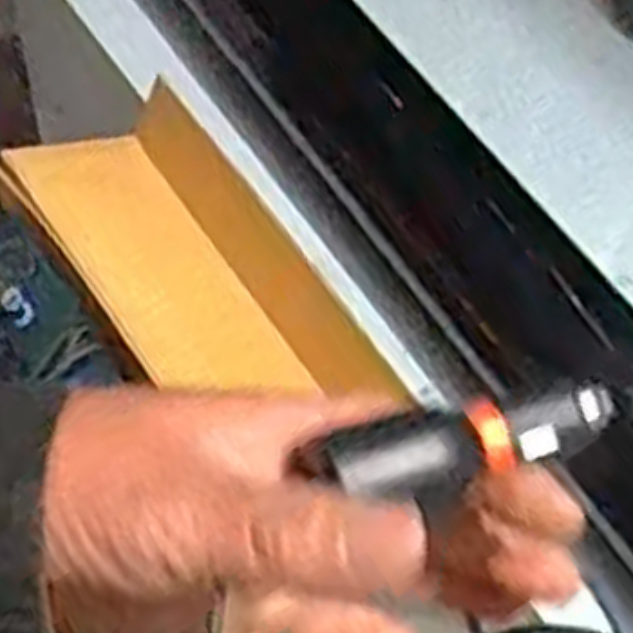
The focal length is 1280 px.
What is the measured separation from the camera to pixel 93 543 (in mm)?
322

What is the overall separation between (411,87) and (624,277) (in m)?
0.22

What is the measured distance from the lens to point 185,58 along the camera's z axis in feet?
3.52

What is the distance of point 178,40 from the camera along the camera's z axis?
1072 millimetres

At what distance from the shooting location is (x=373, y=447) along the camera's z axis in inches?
13.41

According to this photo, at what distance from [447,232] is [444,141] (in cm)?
7.2

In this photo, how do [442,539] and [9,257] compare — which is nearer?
[442,539]

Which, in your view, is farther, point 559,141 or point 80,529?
point 559,141

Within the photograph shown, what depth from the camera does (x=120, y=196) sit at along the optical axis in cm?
93.0

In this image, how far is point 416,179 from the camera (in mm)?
1014

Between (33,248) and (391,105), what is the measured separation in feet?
1.13

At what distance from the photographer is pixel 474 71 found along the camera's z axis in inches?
39.73

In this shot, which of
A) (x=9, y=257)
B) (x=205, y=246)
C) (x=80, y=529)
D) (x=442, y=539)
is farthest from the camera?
(x=205, y=246)

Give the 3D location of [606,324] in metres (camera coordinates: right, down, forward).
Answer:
(0.204, 0.004, 0.948)

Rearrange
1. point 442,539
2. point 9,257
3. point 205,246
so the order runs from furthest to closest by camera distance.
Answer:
1. point 205,246
2. point 9,257
3. point 442,539

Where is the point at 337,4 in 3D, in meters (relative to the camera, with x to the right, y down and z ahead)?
(0.018, -0.256, 1.039)

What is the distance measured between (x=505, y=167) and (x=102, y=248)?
31.2 cm

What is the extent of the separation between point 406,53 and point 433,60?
22 mm

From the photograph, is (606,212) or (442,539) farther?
(606,212)

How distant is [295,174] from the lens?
3.449 ft

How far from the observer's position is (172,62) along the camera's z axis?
3.522 feet

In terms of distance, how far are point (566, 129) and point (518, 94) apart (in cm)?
4.6

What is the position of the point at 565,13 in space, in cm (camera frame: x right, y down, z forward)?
(19.7, -24.2, 102.8)
